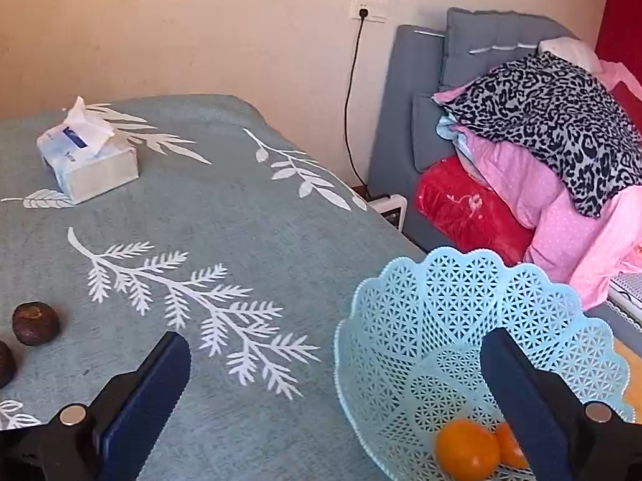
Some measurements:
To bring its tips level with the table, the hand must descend 5 inches.
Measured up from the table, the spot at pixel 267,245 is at 0 inches.
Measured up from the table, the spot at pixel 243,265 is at 0 inches.
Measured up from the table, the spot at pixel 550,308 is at 2 inches.
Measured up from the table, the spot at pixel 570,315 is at 2 inches.
